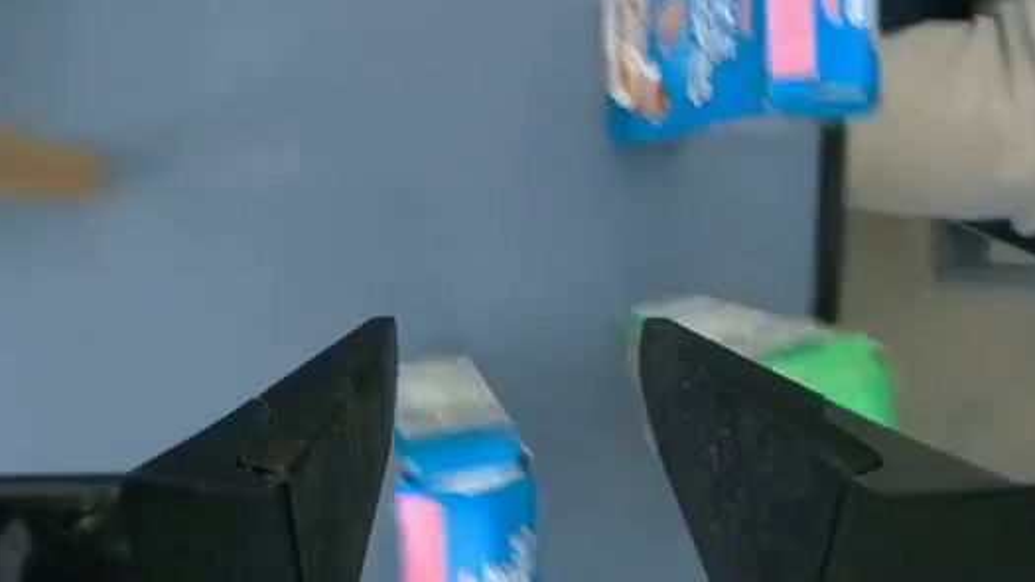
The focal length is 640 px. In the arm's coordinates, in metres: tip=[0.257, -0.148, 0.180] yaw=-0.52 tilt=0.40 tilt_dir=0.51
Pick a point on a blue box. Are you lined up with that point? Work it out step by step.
Blue box: at (462, 494)
Where the gripper would land: (400, 272)
Offset right in the image ≈ 0.002 m
Offset up in the image ≈ -0.050 m
Image right, in the arm's axes = (cos(yaw), sin(yaw)) = (cos(-0.52), sin(-0.52)) = (0.868, -0.497)
Image up, in the arm's axes = (-sin(yaw), cos(yaw)) = (0.497, 0.868)
Move = offset right × image right + offset up × image up = 0.002 × (0.868, -0.497) + (-0.050) × (0.497, 0.868) = (-0.023, -0.044) m
Target = tip + move = (0.257, -0.148) + (-0.023, -0.044) = (0.234, -0.192) m
Distance to move = √((-0.023)² + (-0.044)²) = 0.050 m
Lined up (within 0.02 m)? 0.050 ≥ 0.02, so no
